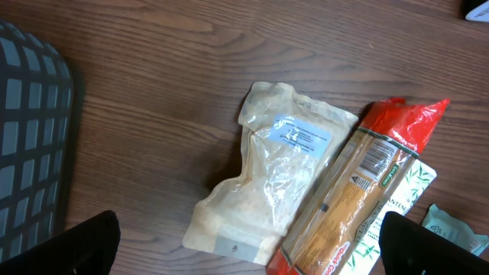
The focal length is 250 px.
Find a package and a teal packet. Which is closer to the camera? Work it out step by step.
Package: at (296, 128), depth ≈ 28.3 cm
Teal packet: at (451, 228), depth ≈ 34.0 cm
Compare the depths: 28.3 < 34.0
Closer: package
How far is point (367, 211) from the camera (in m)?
0.274
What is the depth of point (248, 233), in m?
0.302
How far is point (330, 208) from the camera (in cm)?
28.8
